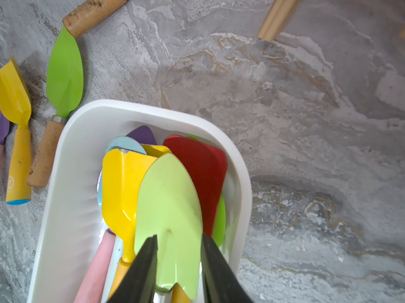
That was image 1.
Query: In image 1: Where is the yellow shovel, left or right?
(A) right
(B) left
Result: (B)
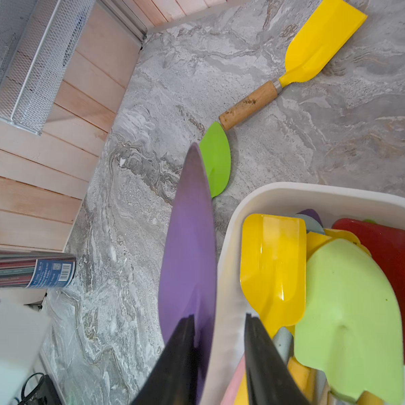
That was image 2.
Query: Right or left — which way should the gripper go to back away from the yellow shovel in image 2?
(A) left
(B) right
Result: (A)
